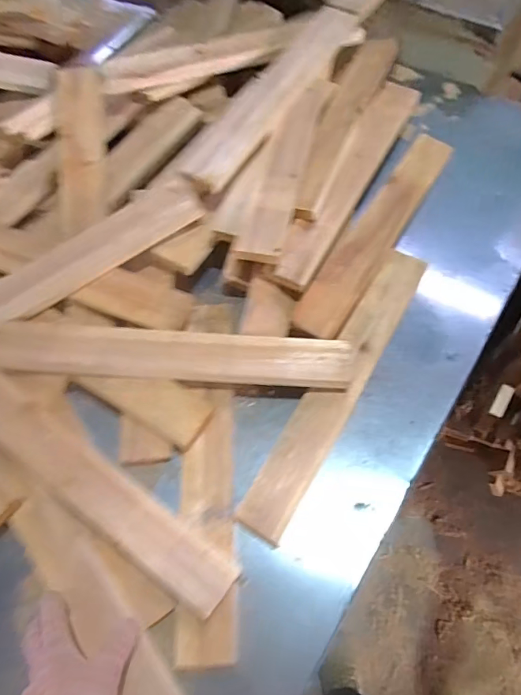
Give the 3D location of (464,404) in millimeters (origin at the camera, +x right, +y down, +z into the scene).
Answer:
(496, 143, 1051)

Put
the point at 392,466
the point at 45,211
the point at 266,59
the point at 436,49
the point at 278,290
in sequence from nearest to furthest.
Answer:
the point at 392,466
the point at 278,290
the point at 45,211
the point at 266,59
the point at 436,49

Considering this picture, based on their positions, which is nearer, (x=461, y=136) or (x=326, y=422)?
(x=326, y=422)

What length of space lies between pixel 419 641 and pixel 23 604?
1.024 meters

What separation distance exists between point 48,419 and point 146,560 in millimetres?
239

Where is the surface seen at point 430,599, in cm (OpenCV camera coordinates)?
(47.1, 69.9, 113.1)

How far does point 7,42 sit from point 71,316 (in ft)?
2.670

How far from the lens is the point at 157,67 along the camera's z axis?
87.9cm

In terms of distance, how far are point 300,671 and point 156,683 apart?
16.6cm

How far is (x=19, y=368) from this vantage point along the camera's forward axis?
641 millimetres

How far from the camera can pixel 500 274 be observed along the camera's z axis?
0.748 metres

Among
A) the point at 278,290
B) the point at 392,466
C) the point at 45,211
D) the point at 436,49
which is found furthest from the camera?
the point at 436,49

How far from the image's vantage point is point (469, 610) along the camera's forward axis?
1108mm

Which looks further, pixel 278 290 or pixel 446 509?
pixel 446 509

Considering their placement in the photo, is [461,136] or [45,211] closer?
[45,211]

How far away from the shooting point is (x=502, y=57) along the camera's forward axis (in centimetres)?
113.1

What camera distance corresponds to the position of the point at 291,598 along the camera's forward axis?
516mm

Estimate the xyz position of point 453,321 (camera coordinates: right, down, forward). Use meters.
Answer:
(0.297, -0.035, 0.684)

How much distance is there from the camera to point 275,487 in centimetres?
56.9

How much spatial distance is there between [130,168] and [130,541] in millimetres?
627

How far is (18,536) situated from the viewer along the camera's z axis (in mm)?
565

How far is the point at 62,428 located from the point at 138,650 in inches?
11.67

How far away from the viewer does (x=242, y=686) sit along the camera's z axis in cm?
47.7
